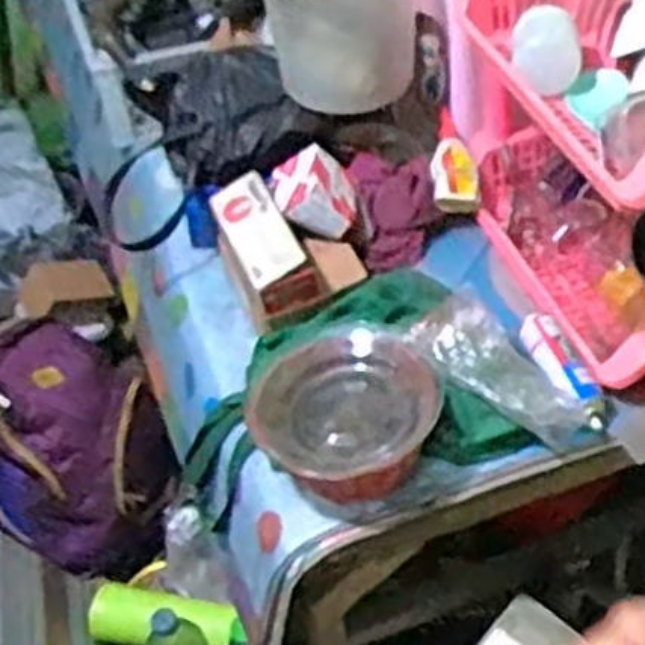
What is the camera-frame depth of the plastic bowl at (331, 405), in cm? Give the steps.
Edges: (245, 412), (440, 412)
True span across the view: about 21.6 cm
Apparent span = 440 - 245 = 195 px
Focal length: about 1050 px
Distance = focal length * true span / apparent span = 1050 * 21.6 / 195 = 116.3 cm
